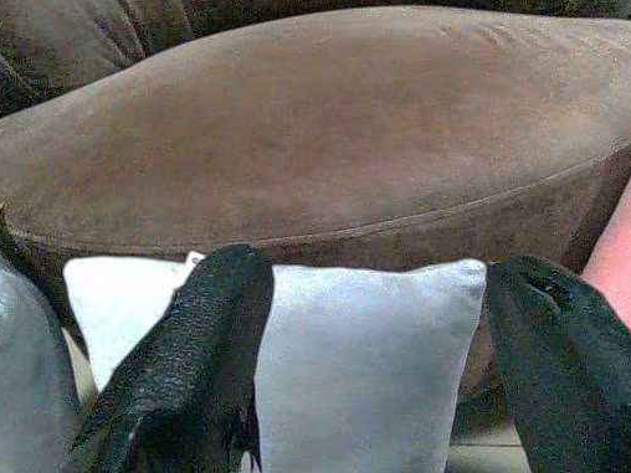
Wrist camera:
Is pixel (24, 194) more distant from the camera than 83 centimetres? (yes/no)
no

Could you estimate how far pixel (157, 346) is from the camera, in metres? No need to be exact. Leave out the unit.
0.07

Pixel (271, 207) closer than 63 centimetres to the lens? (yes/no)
yes

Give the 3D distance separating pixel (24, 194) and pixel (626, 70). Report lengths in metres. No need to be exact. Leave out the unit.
0.53

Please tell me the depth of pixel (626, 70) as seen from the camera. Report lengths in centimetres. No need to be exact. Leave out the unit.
45

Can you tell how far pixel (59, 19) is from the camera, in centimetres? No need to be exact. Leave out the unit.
60

